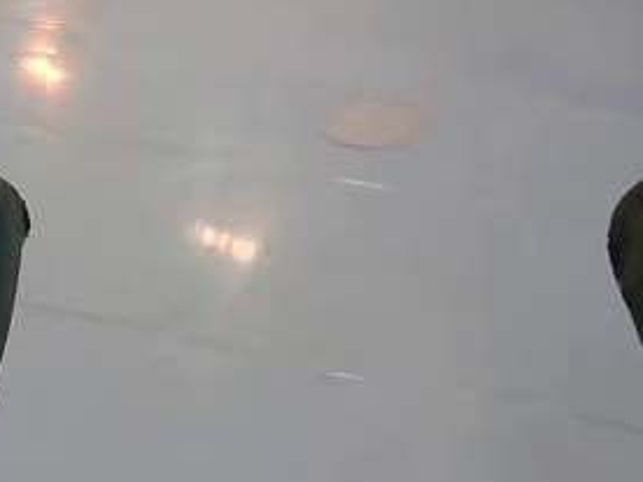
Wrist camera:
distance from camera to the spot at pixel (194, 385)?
288 mm

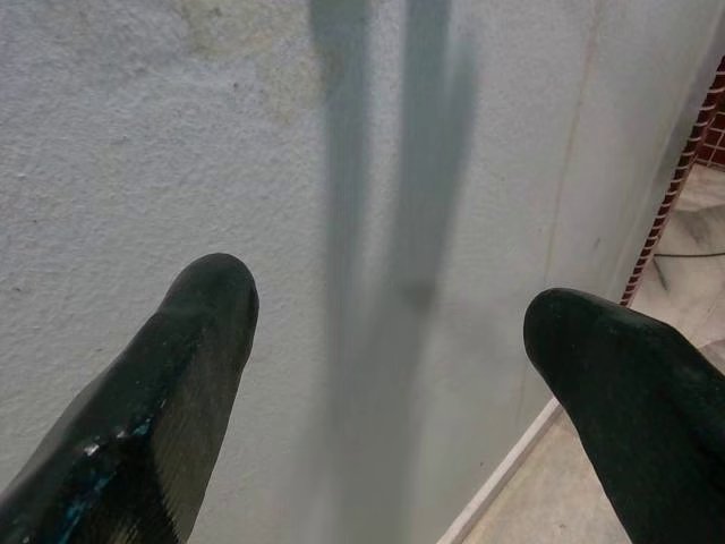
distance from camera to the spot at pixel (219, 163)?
146 mm

